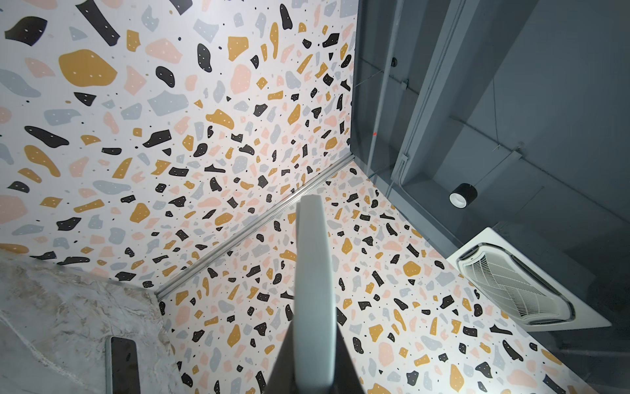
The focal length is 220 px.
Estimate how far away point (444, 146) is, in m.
2.829
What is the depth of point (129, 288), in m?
0.689
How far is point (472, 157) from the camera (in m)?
2.608
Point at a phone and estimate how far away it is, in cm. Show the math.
Position in the image: (121, 355)
Opposite edges: (106, 365), (137, 365)
Apparent size = 137 - 106 = 31 px
Real size ≈ 6.5 cm
Depth = focal length × real size / apparent size = 220 × 6.5 / 31 = 46.1 cm
